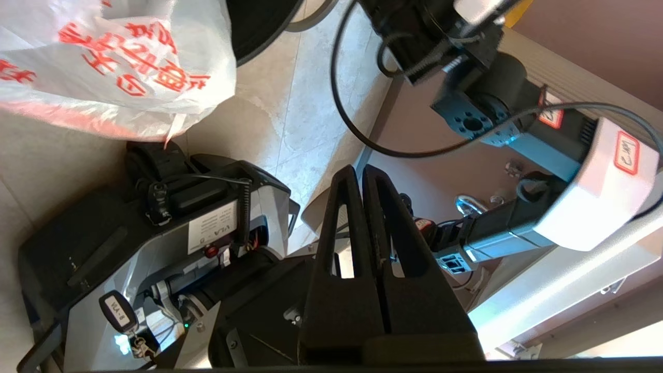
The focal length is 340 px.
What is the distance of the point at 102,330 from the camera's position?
508 millimetres

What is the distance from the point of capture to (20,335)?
745mm

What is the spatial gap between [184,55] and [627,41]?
1.057 metres

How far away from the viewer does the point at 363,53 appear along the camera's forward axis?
3.371 ft

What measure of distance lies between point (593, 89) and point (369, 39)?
1.936ft

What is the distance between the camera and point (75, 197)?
0.633 metres

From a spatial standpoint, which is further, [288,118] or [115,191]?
[288,118]

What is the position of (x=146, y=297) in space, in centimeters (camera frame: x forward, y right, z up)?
(60.8, -33.1, -19.2)

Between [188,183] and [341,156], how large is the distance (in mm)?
900

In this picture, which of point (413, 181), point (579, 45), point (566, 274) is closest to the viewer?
point (566, 274)

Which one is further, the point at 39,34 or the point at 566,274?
the point at 566,274

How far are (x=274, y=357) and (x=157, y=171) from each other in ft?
1.219

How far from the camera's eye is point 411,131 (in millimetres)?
1368

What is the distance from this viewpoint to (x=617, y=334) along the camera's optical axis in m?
1.078

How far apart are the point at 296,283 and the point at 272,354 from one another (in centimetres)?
12.0

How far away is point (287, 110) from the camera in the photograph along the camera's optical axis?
0.943 m

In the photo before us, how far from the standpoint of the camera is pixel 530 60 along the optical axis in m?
0.681

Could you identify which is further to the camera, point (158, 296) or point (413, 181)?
point (413, 181)

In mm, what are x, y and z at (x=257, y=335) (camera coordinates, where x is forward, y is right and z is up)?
(442, -95, -190)

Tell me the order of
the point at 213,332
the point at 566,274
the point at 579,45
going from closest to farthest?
the point at 213,332, the point at 566,274, the point at 579,45

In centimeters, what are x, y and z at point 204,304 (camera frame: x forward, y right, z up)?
(54.8, -20.4, -18.5)

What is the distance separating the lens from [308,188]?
138.4cm

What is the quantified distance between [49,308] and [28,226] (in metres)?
0.199
